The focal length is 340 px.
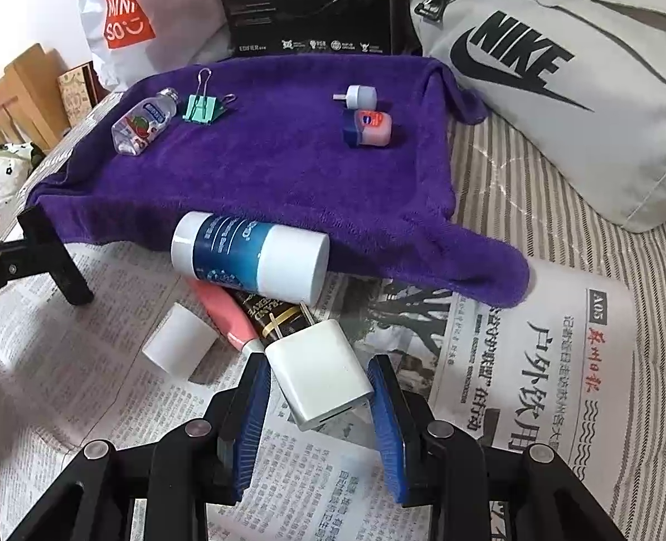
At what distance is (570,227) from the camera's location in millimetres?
195

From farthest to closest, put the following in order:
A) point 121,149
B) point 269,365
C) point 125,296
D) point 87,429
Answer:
point 121,149 > point 125,296 > point 87,429 > point 269,365

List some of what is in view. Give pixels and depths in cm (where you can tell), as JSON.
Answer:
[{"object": "dark small bottle", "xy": [270, 316], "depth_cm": 16.9}, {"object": "Nike bag", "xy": [591, 65]}, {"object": "blue-and-white bottle", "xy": [251, 257], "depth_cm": 15.1}, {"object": "white wall charger", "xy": [317, 371], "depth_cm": 10.3}, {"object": "white cap", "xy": [180, 346], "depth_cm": 14.9}, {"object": "newspaper", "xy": [563, 371], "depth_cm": 14.0}]

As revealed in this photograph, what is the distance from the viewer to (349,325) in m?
0.17

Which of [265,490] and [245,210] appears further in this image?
[245,210]

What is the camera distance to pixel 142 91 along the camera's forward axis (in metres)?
0.31

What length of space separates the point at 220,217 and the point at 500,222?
168 mm

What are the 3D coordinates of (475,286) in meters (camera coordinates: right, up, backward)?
(0.071, -0.008, -0.162)

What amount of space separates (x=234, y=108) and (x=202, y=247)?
0.20 meters

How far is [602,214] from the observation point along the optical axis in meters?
0.20

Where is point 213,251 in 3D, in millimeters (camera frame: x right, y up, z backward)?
(-56, 9, -153)

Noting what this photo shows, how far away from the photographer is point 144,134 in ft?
0.88

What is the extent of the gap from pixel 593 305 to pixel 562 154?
121mm

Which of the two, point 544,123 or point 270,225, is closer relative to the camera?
point 270,225

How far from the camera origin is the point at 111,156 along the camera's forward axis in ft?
0.93

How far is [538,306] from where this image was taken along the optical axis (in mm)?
160

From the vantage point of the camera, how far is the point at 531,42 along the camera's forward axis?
0.579 ft

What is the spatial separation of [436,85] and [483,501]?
0.27 metres
